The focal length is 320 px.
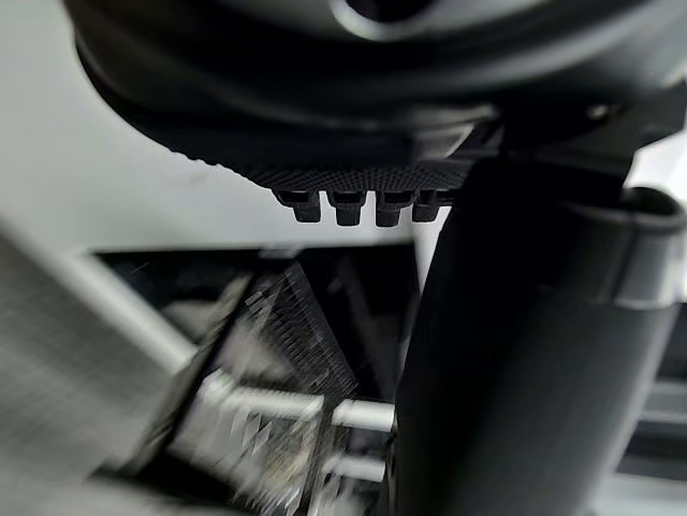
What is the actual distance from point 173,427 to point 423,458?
40.0 centimetres

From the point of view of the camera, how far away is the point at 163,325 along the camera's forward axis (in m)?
0.756

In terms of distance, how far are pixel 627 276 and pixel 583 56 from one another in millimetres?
29

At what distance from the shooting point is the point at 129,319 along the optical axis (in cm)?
76.1

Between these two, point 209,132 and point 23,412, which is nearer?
point 209,132

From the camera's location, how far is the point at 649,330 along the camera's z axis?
0.046 metres

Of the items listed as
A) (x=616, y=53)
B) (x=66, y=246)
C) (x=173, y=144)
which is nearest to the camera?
(x=616, y=53)

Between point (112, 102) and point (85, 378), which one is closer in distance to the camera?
point (112, 102)

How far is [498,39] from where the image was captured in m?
0.041

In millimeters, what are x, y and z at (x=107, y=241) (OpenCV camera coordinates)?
(-432, -58, 551)

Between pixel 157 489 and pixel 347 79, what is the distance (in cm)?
41.4

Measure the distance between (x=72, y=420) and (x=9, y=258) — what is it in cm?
36.2

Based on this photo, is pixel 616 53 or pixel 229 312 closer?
pixel 616 53

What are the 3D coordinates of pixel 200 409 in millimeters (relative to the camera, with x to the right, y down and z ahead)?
(-192, 162, 389)

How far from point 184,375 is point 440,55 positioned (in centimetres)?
45.6

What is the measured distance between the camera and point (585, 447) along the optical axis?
5.0 centimetres

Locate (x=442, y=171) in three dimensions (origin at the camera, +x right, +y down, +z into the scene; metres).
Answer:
(0.017, -0.021, 0.064)

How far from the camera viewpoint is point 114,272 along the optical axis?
621 millimetres

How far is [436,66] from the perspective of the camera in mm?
44

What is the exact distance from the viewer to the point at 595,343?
0.152ft

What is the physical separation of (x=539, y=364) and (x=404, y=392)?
2.8 centimetres

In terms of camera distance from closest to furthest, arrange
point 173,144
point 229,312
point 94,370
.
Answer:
point 173,144 → point 229,312 → point 94,370

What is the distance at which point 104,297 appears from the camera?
694mm
